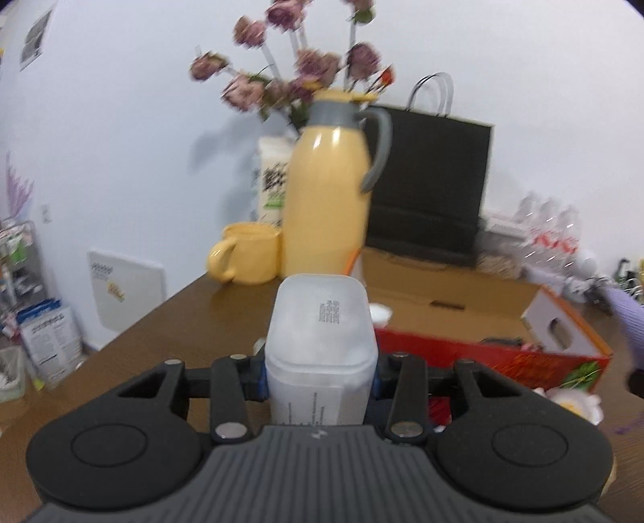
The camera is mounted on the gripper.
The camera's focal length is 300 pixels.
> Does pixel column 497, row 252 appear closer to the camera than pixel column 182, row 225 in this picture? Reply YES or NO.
YES
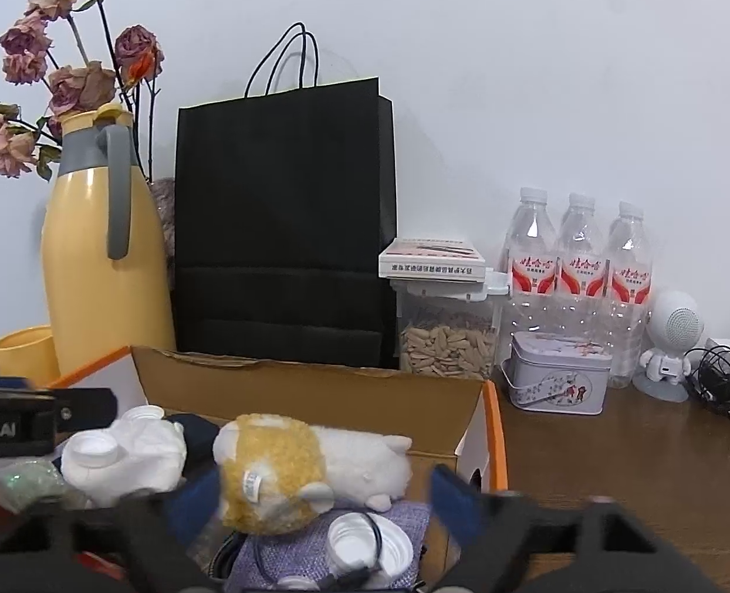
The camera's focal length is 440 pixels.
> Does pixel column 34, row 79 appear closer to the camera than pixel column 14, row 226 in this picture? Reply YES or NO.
YES
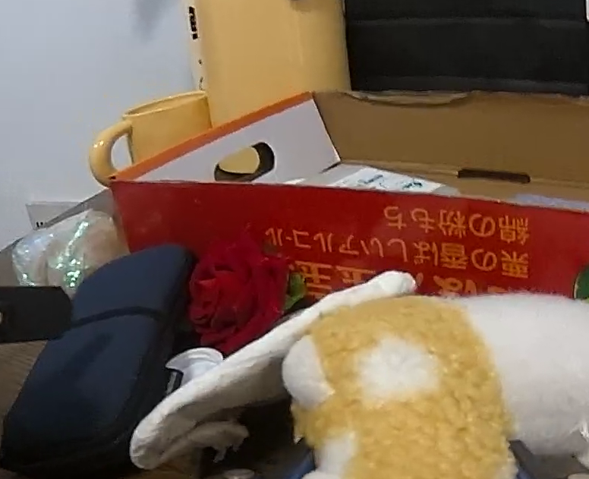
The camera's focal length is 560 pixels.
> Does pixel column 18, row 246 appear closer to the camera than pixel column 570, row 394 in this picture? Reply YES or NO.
NO
